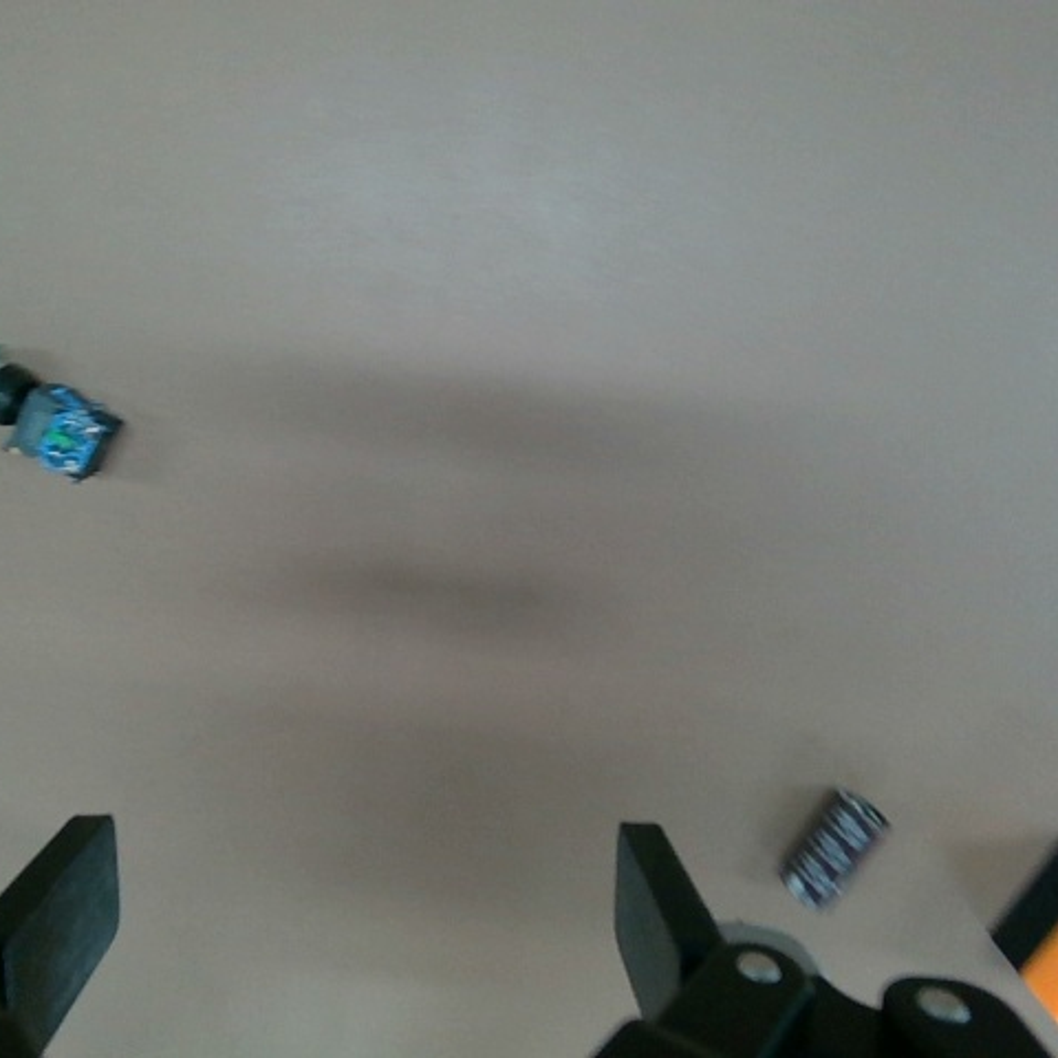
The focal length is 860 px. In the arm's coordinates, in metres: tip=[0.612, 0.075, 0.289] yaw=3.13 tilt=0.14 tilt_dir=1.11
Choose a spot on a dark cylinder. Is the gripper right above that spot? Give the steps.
Dark cylinder: at (818, 869)
Where the gripper would land: (437, 515)
Gap right in the picture ≈ 0.207 m
Gap up in the picture ≈ -0.194 m
Picture right, in the arm's axes = (cos(yaw), sin(yaw)) = (cos(3.13), sin(3.13)) = (-1.000, 0.012)
Picture up, in the arm's axes = (-sin(yaw), cos(yaw)) = (-0.012, -1.000)
Move = gap right × picture right + gap up × picture up = 0.207 × (-1.000, 0.012) + (-0.194) × (-0.012, -1.000) = (-0.205, 0.196) m
Target = tip + move = (0.612, 0.075) + (-0.205, 0.196) = (0.407, 0.271) m
Length of the move = √((-0.205)² + 0.196²) = 0.284 m
Lined up (within 0.02 m)? 0.284 ≥ 0.02, so no
